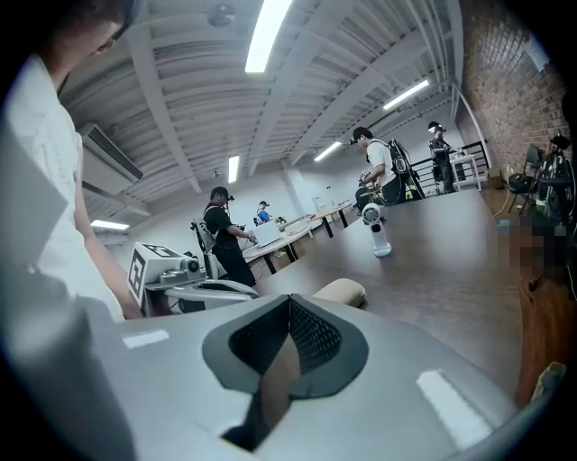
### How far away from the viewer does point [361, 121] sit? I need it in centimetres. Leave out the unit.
355.9

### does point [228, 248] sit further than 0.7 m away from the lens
yes

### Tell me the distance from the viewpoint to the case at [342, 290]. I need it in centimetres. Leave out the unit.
28.0

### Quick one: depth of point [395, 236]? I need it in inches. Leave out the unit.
19.4

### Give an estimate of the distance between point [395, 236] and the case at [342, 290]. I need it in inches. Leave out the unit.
15.9

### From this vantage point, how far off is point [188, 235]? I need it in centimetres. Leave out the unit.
338.6

